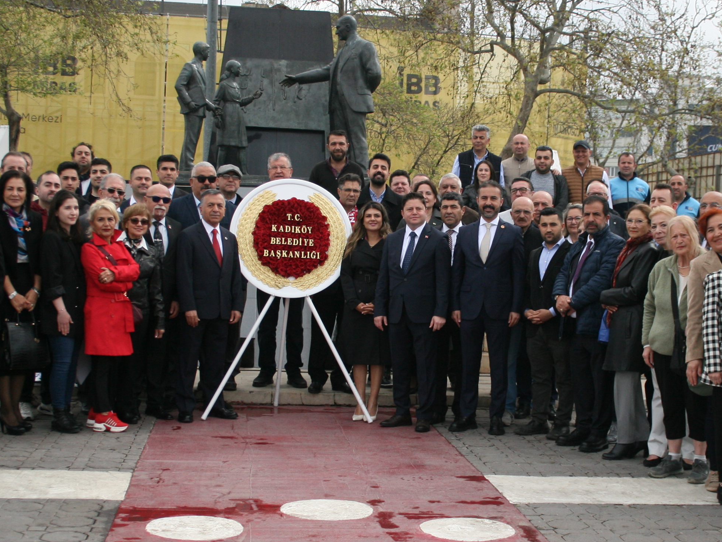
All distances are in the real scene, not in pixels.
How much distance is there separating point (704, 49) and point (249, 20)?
1769 cm

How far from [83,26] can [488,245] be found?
62.7 ft

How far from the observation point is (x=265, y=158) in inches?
552

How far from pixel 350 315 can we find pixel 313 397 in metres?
1.19

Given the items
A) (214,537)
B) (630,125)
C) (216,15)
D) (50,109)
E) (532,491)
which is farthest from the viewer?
(50,109)

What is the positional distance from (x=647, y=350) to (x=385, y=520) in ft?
8.92

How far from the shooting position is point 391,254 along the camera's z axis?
9.18 m

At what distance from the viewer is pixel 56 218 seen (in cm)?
831

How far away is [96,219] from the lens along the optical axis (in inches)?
335

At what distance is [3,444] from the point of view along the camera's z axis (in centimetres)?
790

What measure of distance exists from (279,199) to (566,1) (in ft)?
66.2

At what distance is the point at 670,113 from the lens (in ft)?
89.8

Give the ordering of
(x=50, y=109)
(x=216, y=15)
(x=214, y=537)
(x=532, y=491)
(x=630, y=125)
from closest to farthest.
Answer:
(x=214, y=537)
(x=532, y=491)
(x=216, y=15)
(x=630, y=125)
(x=50, y=109)

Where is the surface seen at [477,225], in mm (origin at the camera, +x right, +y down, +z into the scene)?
(1048, -403, 9100)

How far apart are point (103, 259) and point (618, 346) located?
166 inches

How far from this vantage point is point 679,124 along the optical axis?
28102 mm

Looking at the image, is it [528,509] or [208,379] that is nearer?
[528,509]

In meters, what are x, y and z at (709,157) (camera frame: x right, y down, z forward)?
(18.56, -6.06, 53.61)

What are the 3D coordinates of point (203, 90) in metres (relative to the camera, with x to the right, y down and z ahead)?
(-2.26, -2.60, 14.94)

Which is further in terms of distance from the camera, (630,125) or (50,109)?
(50,109)

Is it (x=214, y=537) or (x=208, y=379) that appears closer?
(x=214, y=537)

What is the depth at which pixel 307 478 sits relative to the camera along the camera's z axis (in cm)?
701

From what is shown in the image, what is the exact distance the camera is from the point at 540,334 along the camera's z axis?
8893 mm
